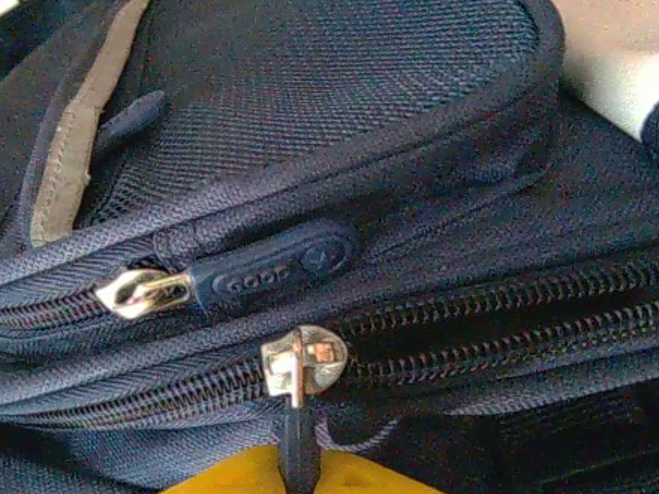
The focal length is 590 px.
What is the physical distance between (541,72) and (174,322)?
0.252ft

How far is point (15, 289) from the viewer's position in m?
0.104

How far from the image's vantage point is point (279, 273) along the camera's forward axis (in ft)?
0.324

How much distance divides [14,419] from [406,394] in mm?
78

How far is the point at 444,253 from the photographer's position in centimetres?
10.2

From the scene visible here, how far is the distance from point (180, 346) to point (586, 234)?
2.82 inches

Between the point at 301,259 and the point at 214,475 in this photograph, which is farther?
the point at 301,259

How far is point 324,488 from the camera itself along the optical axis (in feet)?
0.247

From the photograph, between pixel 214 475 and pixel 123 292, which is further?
pixel 123 292

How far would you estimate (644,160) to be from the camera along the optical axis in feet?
0.380

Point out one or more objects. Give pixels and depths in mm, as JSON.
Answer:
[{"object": "silver slider", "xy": [303, 361], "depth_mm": 84}]

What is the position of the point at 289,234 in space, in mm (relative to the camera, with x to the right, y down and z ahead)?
(-7, -2, 99)

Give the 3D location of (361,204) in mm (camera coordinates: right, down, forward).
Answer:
(5, -7, 101)

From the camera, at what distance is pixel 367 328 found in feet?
0.322

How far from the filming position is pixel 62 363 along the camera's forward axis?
0.354ft

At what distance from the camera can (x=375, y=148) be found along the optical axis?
0.321 feet
